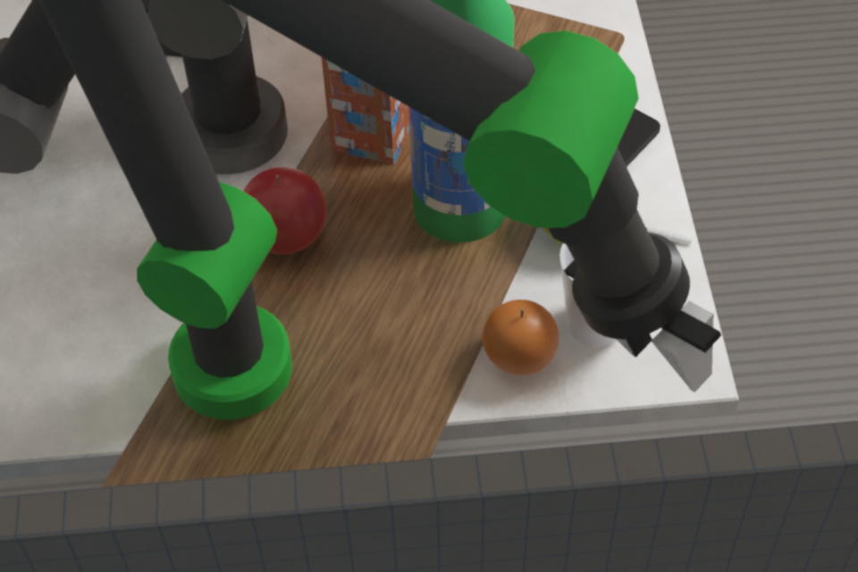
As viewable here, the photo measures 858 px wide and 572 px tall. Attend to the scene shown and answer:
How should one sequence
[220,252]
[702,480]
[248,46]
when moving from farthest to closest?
[248,46], [220,252], [702,480]

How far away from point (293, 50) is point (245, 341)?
16.71 inches

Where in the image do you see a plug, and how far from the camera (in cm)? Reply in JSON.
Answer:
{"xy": [670, 235], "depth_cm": 135.1}

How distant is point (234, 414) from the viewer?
4.052ft

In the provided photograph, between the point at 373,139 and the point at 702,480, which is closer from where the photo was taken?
the point at 702,480

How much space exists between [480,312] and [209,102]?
31.9 centimetres

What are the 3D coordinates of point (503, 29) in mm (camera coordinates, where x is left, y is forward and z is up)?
(-59, 1179, 204)

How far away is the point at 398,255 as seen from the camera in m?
1.35

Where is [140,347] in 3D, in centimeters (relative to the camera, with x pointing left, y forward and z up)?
(25.2, 129.5, -5.3)

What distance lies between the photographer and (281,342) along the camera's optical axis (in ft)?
4.10

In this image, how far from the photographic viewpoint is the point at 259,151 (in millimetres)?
1400

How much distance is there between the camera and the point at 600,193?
862 mm

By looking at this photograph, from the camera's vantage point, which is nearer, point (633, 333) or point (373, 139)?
point (633, 333)

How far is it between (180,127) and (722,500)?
1.766 feet

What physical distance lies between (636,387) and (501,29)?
1.064 feet

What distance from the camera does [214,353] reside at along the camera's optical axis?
3.940 feet

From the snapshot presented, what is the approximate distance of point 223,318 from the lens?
1125 mm

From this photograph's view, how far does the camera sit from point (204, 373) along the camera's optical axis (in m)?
1.23
